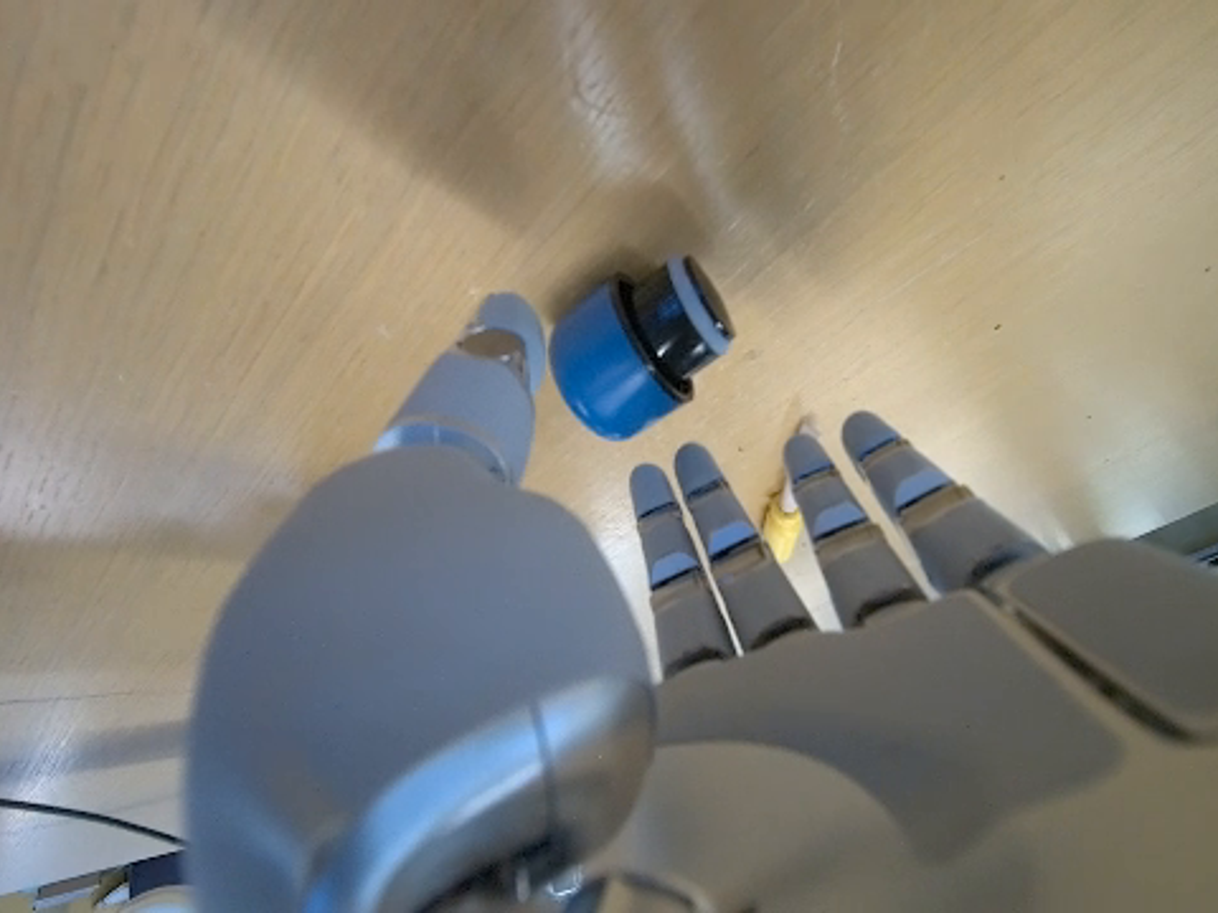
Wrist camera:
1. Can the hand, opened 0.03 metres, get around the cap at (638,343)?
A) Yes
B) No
B
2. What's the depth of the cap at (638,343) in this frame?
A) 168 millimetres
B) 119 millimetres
A
